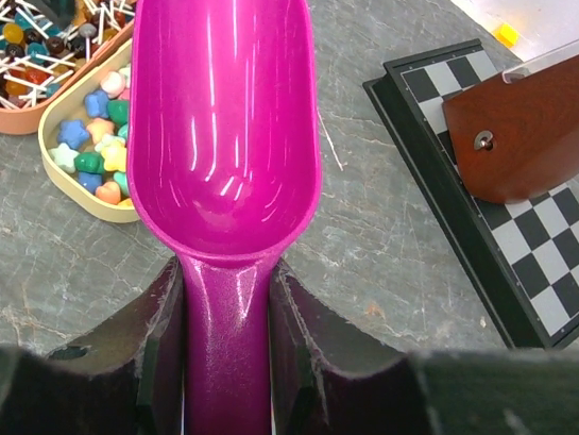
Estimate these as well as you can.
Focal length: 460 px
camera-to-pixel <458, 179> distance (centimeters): 46.2
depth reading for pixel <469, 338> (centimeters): 45.4
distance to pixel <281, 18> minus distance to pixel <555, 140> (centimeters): -24.3
